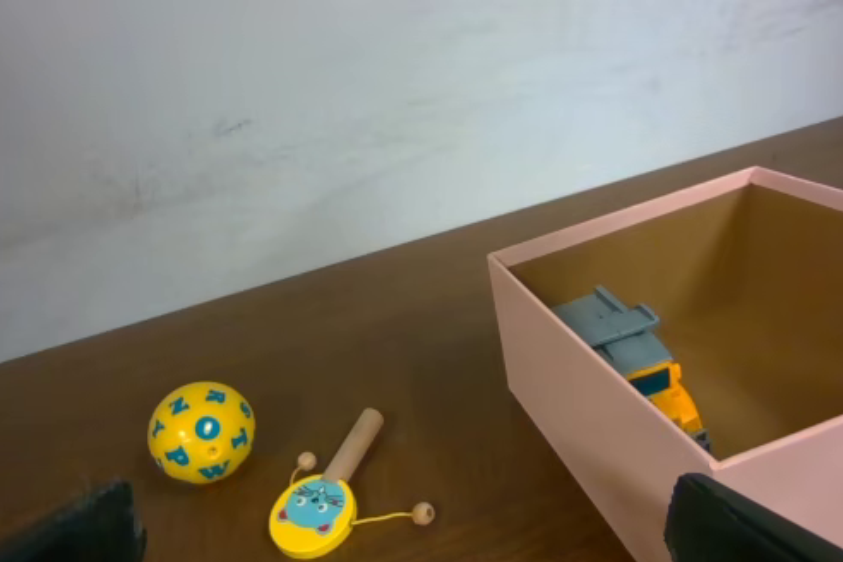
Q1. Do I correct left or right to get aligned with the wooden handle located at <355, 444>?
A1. I'm going with left.

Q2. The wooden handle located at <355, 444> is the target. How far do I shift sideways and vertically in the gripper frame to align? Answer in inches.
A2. Go 1.3 inches left and 6.1 inches down.

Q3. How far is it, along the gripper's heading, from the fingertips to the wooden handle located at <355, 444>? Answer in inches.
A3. About 8.0 inches, forward only.

